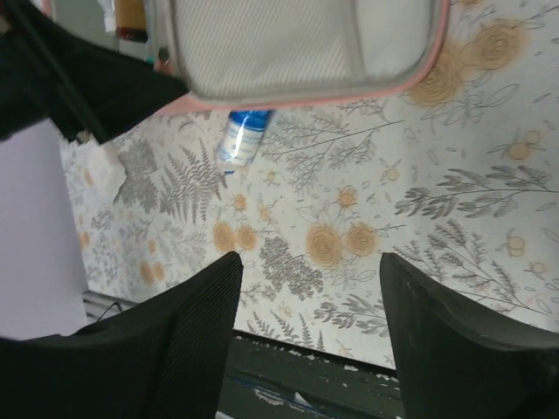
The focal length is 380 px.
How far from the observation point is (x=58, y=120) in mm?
281

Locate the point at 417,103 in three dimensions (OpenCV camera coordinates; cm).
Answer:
(10.0, -7.7, 26.6)

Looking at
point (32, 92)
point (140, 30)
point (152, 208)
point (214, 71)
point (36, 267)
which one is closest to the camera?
point (32, 92)

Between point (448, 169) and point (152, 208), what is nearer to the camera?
point (448, 169)

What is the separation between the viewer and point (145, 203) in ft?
1.85

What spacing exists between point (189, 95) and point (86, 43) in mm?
82

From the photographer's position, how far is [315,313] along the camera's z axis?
369 mm

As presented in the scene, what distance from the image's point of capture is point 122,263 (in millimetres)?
653

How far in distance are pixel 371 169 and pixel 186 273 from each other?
31.9 centimetres

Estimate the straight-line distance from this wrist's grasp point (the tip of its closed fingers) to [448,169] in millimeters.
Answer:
160

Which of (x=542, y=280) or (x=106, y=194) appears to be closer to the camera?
(x=542, y=280)

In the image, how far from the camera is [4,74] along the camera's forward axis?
0.27 m

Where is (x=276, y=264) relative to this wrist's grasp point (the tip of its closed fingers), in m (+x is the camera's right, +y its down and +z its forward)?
(-0.015, 0.037, 0.248)

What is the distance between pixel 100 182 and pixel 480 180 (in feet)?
1.85

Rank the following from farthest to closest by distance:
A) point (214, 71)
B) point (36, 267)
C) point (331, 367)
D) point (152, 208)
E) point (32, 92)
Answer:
point (36, 267), point (152, 208), point (331, 367), point (214, 71), point (32, 92)

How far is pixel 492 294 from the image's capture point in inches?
9.85

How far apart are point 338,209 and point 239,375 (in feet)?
0.89

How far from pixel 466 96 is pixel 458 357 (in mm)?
221

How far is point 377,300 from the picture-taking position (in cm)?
31.6

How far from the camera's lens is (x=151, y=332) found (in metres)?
0.07

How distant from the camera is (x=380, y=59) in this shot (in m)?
0.26

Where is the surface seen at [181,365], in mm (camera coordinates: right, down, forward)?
(-22, 35, 86)

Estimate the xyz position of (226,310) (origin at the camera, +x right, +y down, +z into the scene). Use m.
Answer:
(-0.017, 0.034, 0.127)

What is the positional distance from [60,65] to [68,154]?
0.53 metres

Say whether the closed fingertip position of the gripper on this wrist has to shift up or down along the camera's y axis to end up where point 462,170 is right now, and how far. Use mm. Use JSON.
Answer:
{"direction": "up", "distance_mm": 47}

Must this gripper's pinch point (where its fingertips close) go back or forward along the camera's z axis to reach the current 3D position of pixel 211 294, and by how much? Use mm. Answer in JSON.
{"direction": "back", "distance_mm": 39}

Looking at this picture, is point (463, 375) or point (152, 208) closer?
point (463, 375)
